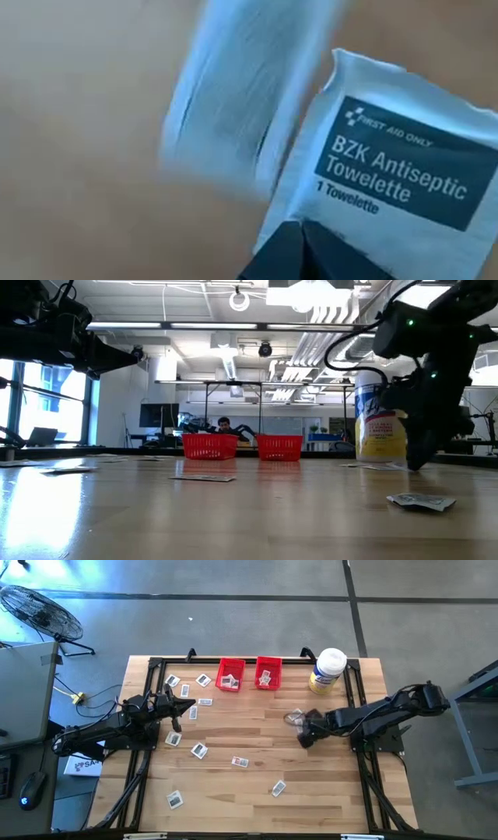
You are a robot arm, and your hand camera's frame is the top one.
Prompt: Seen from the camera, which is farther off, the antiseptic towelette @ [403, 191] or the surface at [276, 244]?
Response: The antiseptic towelette @ [403, 191].

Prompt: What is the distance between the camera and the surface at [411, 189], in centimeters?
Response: About 11.1 centimeters.

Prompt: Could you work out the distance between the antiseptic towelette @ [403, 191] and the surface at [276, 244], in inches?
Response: About 1.6 inches.

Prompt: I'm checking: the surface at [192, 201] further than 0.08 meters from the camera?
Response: Yes.

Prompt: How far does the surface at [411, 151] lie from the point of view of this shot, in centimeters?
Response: About 11.1 centimeters.

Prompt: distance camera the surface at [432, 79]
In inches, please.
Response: About 4.7 inches.

